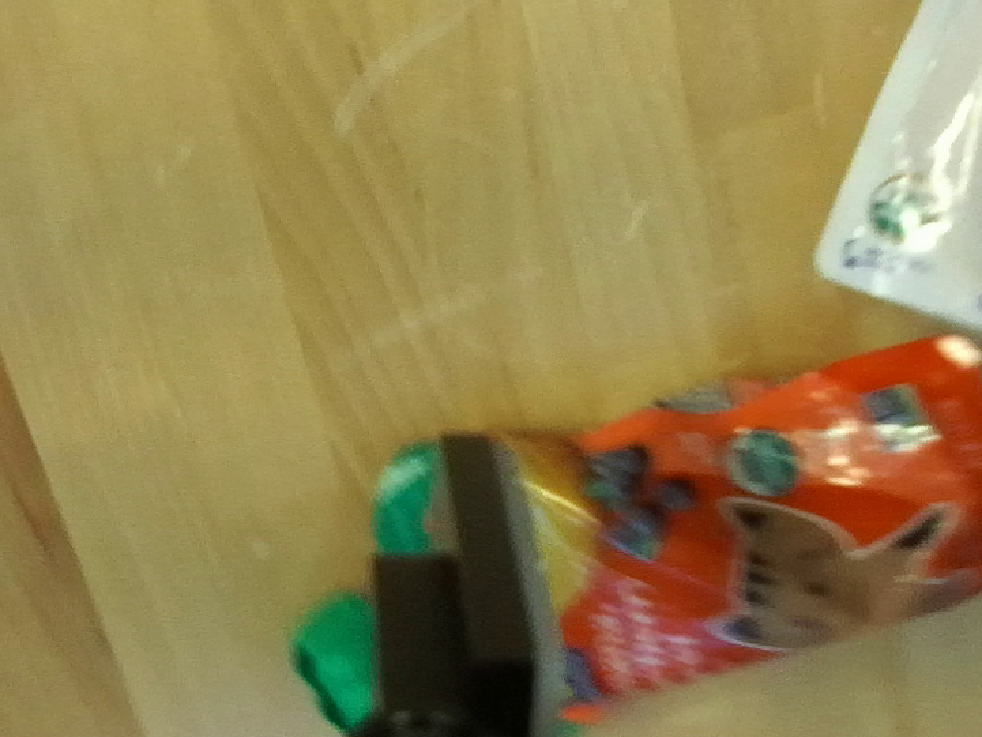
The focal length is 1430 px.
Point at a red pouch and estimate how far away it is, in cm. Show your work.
Pixel: (813, 503)
Edge pixels: (733, 382), (814, 645)
Apparent size = sqrt((814 - 733)**2 + (645 - 382)**2) = 275 px
Actual size ~ 5.6 cm
Distance from the camera = focal length * actual size / apparent size = 1430 * 5.6 / 275 = 29.1 cm
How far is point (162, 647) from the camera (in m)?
0.302
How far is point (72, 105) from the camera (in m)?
0.262
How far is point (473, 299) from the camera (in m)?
0.285
